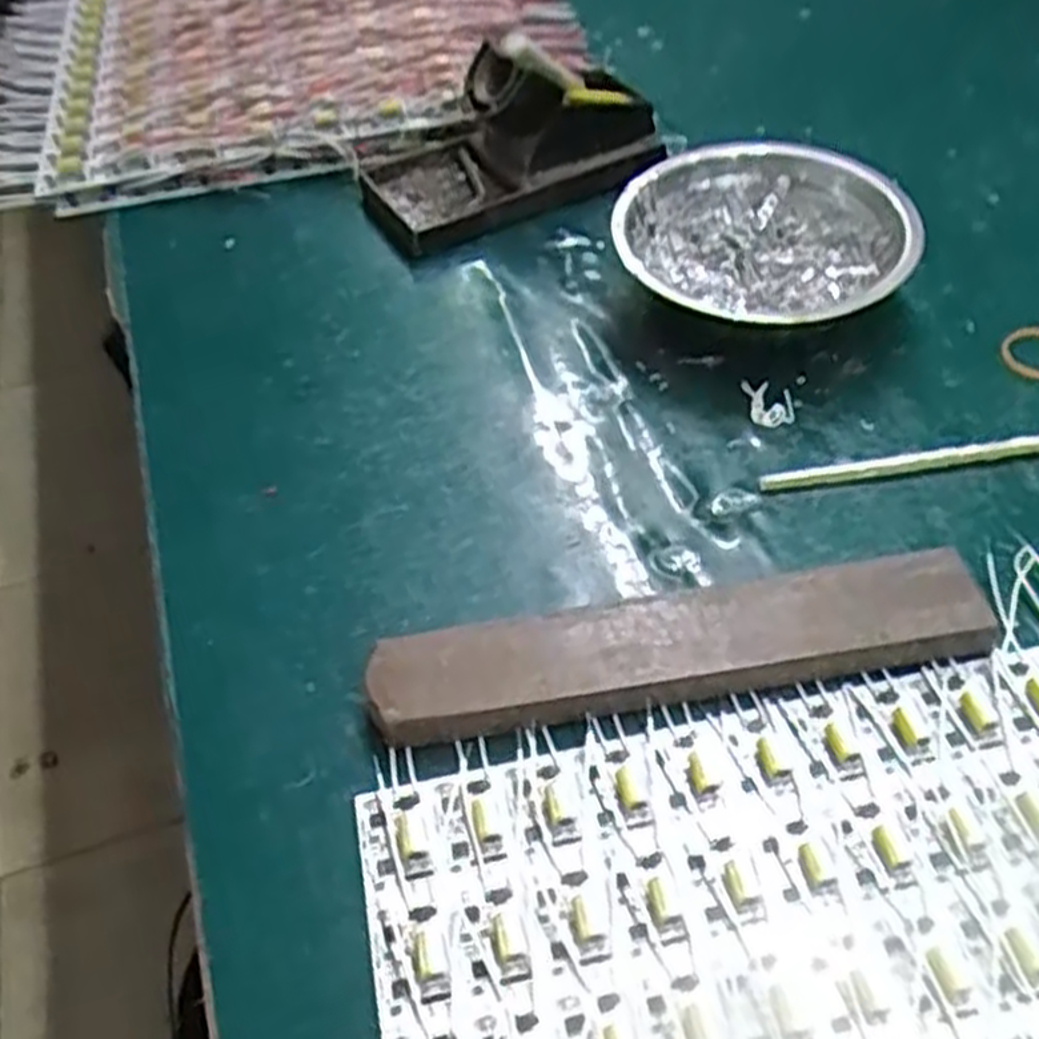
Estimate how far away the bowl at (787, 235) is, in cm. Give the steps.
Edge pixels: (610, 233), (925, 233)
Actual size ≈ 13.7 cm
Apparent size = 925 − 610 = 315 px
Focal length ≈ 1030 px
Depth = focal length × actual size / apparent size = 1030 × 13.7 / 315 = 44.8 cm
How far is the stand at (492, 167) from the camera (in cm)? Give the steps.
Edge pixels: (364, 203), (649, 101)
Actual size ≈ 14.7 cm
Apparent size = √((649 − 364)² + (203 − 101)²) = 303 px
Depth = focal length × actual size / apparent size = 1030 × 14.7 / 303 = 50.0 cm
